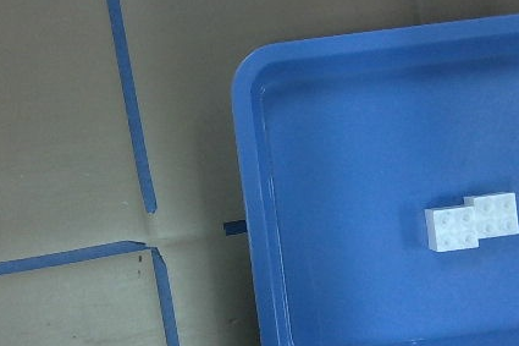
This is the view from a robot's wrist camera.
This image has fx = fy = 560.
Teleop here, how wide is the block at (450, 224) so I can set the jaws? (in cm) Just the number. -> 3.5
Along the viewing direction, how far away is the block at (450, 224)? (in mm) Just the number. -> 433
